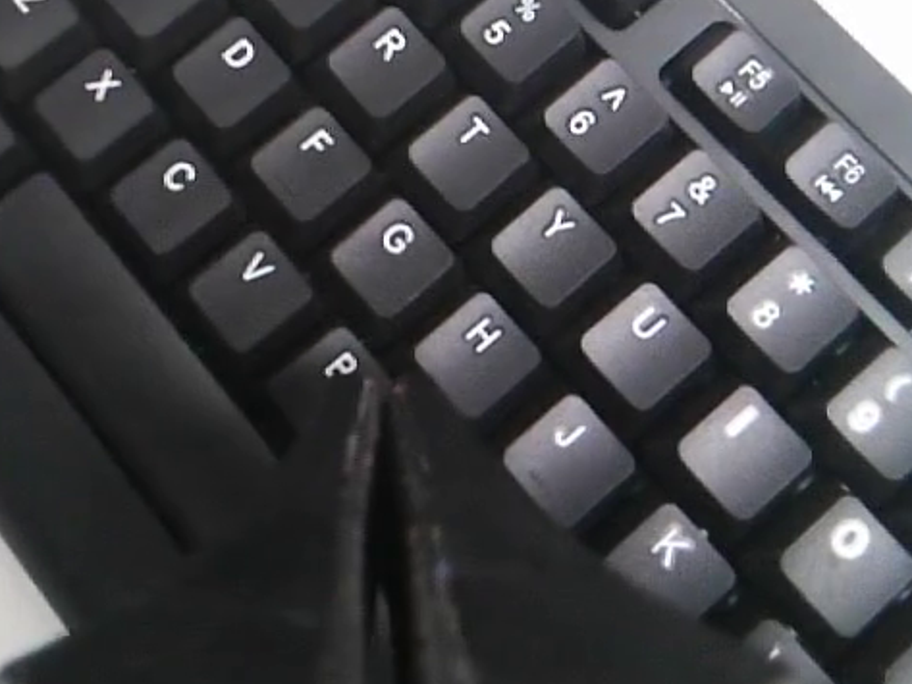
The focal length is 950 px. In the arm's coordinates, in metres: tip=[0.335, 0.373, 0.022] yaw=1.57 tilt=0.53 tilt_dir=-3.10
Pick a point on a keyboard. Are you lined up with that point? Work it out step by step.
Keyboard: at (234, 56)
Going straight down, the gripper lands at: (378, 483)
Gap right in the picture ≈ -0.023 m
Gap up in the picture ≈ 0.064 m
Picture right, in the arm's axes = (cos(yaw), sin(yaw)) = (cos(1.57), sin(1.57)) = (0.001, 1.000)
Picture up, in the arm's axes = (-sin(yaw), cos(yaw)) = (-1.000, 0.001)
Move = gap right * picture right + gap up * picture up = -0.023 * (0.001, 1.000) + 0.064 * (-1.000, 0.001) = (-0.064, -0.023) m
New position = tip + move = (0.335, 0.373) + (-0.064, -0.023) = (0.271, 0.350) m
Length of the move = sqrt((-0.064)^2 + (-0.023)^2) = 0.068 m
Lined up (within 0.02 m)? 0.068 >= 0.02, so no
